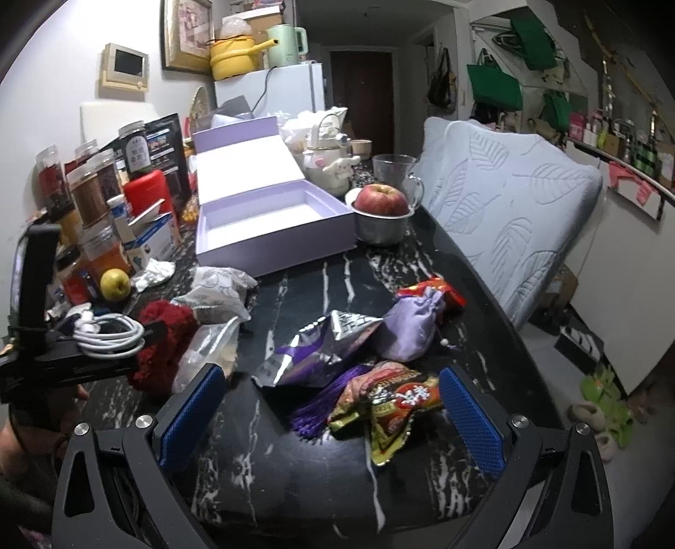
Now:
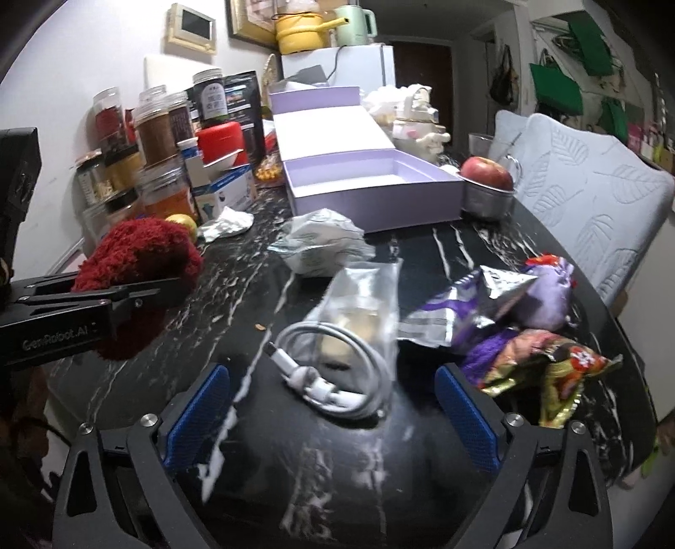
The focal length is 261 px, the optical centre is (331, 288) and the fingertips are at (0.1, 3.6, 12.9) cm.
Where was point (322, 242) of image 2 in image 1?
[210, 302]
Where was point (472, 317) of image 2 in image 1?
[317, 358]
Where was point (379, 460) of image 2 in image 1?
[248, 468]
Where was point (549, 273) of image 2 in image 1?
[408, 306]
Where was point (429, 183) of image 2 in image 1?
[319, 220]
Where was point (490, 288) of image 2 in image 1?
[335, 332]
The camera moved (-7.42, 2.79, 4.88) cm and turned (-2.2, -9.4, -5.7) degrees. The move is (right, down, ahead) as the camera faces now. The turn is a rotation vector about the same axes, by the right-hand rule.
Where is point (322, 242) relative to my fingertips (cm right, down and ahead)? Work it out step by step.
In image 1: (210, 302)
Lens distortion: too large to triangulate
Depth by eye ≈ 21.6 cm
Right of the camera = (x − centre x) × depth ÷ focal length = (322 − 331) × 21.6 ÷ 261 = -0.7 cm
Down from the camera = (y − centre y) × depth ÷ focal length = (242 − 288) × 21.6 ÷ 261 = -3.8 cm
Offset = (right, down, depth) − fingertips = (-0.7, -3.8, 21.6) − (0.1, 3.6, 12.9) = (-0.8, -7.4, 8.7) cm
Would closing now pinch that exact spot? no
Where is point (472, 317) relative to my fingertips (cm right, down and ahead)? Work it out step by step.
In image 1: (317, 358)
Lens distortion: too large to triangulate
Depth by eye ≈ 14.6 cm
Right of the camera ≈ 8.8 cm
Down from the camera ≈ 1.8 cm
Offset = (right, down, depth) − fingertips = (8.8, 1.8, 14.6) − (0.1, 3.6, 12.9) = (8.7, -1.8, 1.7) cm
Would closing now pinch that exact spot? no
